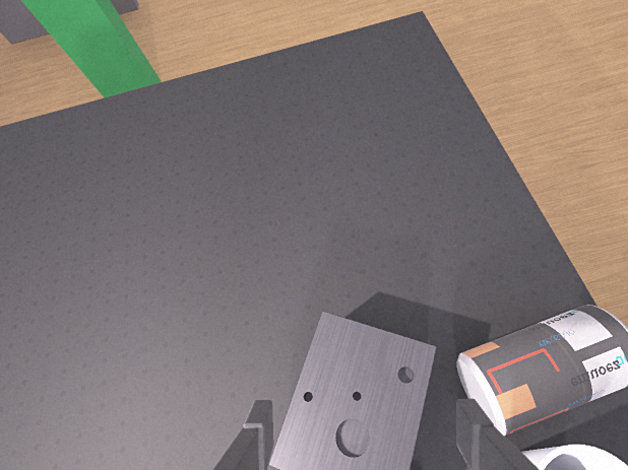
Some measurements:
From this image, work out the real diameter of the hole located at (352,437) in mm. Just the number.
25
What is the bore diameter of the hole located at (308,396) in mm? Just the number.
7
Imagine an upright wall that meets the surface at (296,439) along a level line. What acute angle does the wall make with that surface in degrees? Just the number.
90
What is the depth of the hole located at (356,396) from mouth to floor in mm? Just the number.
9
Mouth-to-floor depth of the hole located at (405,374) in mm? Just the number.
7
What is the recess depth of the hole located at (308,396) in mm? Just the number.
9
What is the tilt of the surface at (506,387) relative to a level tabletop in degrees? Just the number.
4
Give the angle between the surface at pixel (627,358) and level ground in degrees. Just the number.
25
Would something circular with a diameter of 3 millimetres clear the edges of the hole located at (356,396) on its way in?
yes
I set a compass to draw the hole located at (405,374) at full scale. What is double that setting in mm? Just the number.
12
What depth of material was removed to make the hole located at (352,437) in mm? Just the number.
5
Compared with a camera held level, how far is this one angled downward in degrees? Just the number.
62
